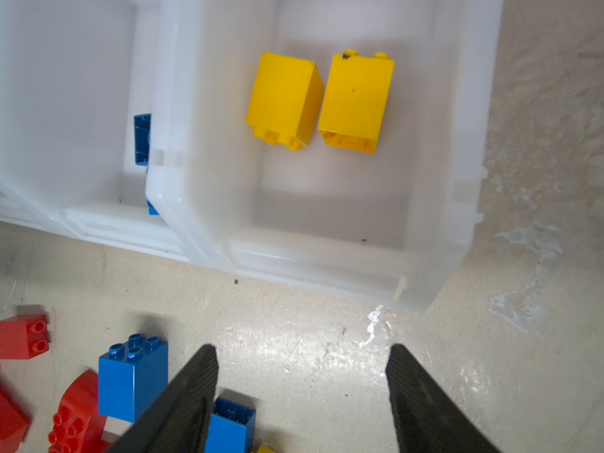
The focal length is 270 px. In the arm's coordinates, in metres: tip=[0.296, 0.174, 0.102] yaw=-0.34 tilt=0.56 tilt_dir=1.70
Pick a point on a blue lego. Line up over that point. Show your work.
Blue lego: at (231, 426)
Going straight down, the gripper lands at: (336, 293)
Gap right in the image ≈ -0.070 m
Gap up in the image ≈ -0.085 m
Image right, in the arm's axes = (cos(yaw), sin(yaw)) = (cos(-0.34), sin(-0.34)) = (0.943, -0.333)
Image up, in the arm's axes = (-sin(yaw), cos(yaw)) = (0.333, 0.943)
Move = gap right * image right + gap up * image up = -0.070 * (0.943, -0.333) + (-0.085) * (0.333, 0.943) = (-0.094, -0.057) m
New position = tip + move = (0.296, 0.174) + (-0.094, -0.057) = (0.202, 0.117) m
Length of the move = sqrt((-0.094)^2 + (-0.057)^2) = 0.110 m
Lined up before the move (within 0.02 m)? 0.110 >= 0.02, so no
